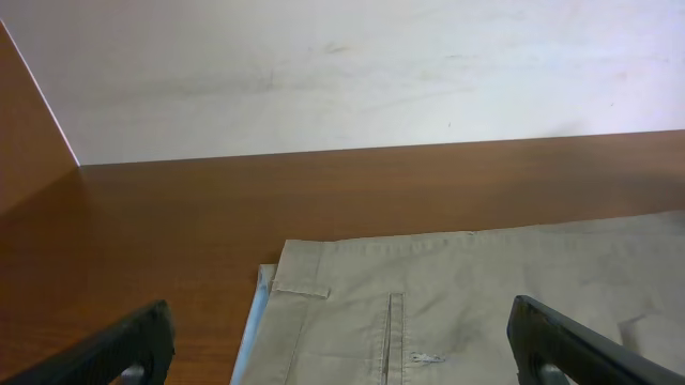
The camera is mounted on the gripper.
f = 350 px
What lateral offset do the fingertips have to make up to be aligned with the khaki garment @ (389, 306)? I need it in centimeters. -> 4.1 centimeters right
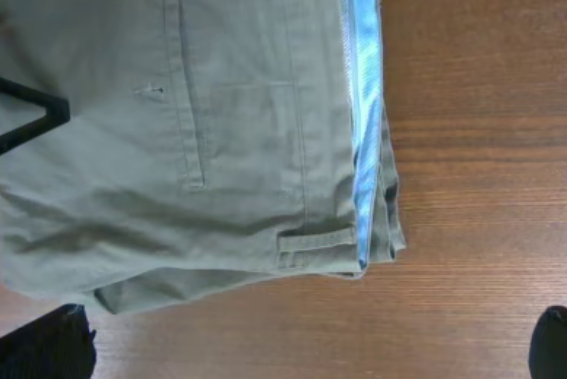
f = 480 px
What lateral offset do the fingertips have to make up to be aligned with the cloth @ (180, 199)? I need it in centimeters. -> 9.3 centimeters left
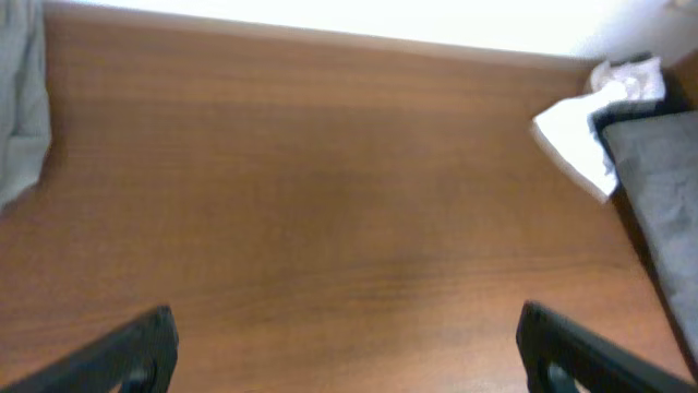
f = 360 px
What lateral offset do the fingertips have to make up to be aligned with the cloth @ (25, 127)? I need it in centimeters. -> 33.1 centimeters left
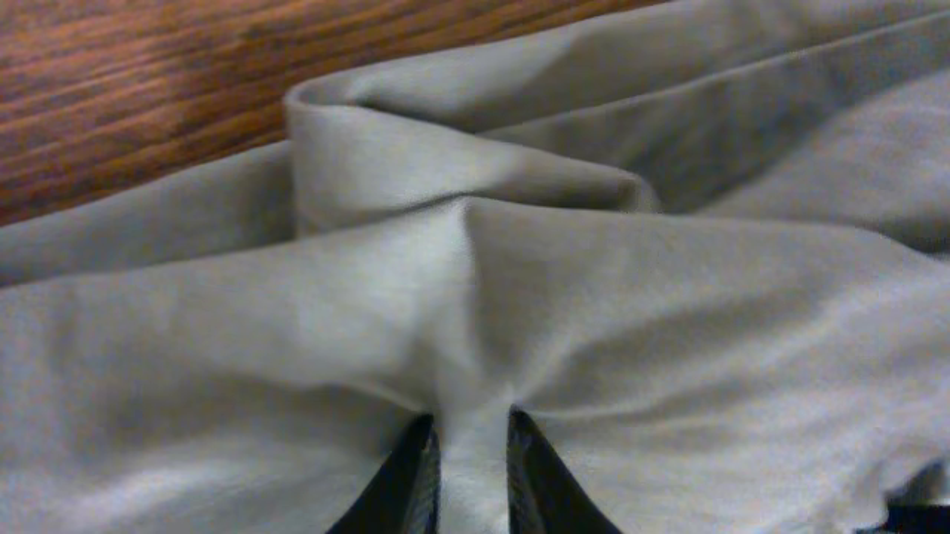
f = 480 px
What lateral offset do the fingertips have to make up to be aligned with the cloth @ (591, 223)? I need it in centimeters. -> 2.7 centimeters right
